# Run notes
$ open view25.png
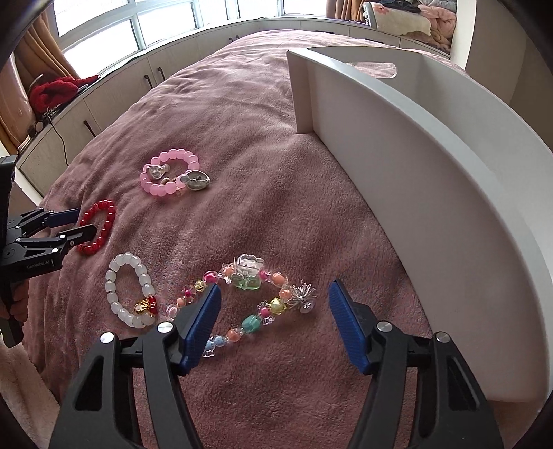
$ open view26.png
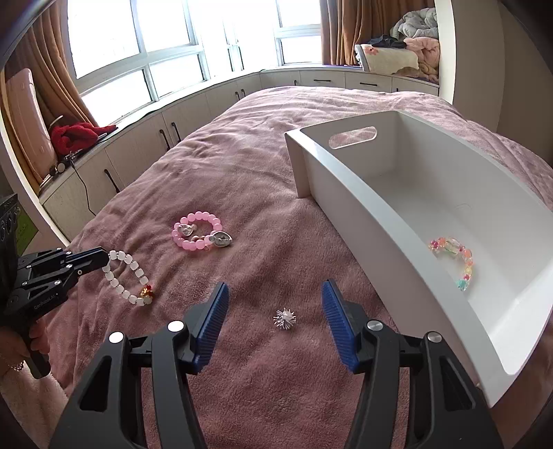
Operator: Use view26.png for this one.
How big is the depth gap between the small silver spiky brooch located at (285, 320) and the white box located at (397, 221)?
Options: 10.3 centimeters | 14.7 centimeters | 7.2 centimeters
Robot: 7.2 centimeters
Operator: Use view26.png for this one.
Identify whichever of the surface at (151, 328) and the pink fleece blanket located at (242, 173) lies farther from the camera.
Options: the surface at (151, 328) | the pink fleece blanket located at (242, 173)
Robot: the pink fleece blanket located at (242, 173)
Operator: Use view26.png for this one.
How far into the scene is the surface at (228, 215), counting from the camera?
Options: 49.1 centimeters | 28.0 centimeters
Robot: 28.0 centimeters
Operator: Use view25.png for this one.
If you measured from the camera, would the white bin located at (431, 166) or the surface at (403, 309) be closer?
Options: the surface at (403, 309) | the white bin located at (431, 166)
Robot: the white bin located at (431, 166)
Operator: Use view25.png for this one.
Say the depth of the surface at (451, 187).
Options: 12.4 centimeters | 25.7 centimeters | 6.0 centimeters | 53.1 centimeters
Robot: 6.0 centimeters
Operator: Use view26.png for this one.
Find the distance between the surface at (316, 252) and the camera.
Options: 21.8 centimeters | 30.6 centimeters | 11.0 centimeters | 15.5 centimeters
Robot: 21.8 centimeters
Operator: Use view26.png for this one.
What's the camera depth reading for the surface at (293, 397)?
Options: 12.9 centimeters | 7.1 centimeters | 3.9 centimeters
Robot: 12.9 centimeters
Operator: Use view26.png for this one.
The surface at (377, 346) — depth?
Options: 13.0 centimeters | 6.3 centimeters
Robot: 6.3 centimeters
